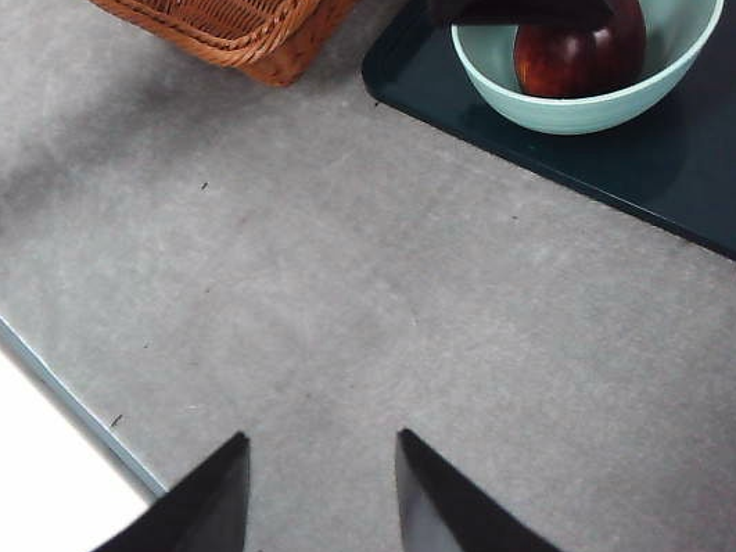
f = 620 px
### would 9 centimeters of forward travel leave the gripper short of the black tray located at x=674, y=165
Yes.

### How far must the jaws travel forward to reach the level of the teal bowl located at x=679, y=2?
About 227 millimeters along the axis.

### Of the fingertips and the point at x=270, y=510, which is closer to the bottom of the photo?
The point at x=270, y=510 is closer to the bottom edge than the fingertips.

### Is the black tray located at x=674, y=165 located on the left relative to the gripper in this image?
No.

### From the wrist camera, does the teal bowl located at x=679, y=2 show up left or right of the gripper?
Right.

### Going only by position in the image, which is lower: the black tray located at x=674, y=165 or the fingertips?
The fingertips are lower in the image.

